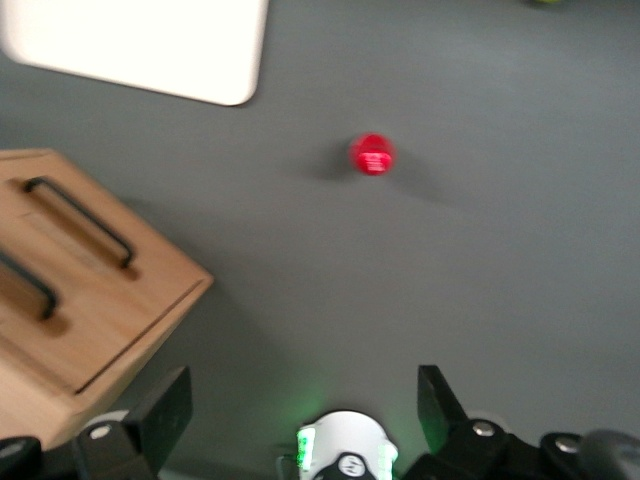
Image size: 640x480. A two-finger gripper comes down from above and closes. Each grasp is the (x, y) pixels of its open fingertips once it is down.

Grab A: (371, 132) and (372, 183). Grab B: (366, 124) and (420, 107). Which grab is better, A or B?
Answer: A

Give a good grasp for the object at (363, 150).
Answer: [[346, 162], [398, 145]]

